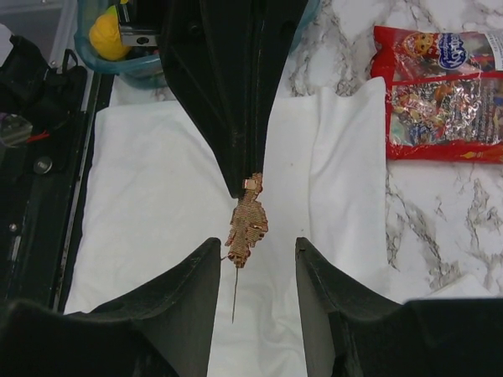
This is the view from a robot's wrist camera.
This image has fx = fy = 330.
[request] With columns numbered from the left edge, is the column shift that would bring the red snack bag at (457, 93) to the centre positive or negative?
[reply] negative
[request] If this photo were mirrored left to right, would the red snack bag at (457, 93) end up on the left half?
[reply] yes
